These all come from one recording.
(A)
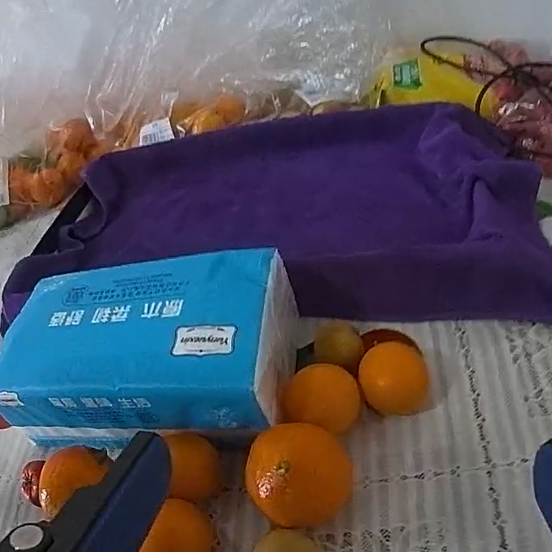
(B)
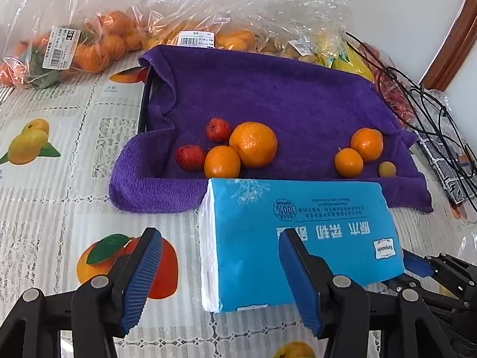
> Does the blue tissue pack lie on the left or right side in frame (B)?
right
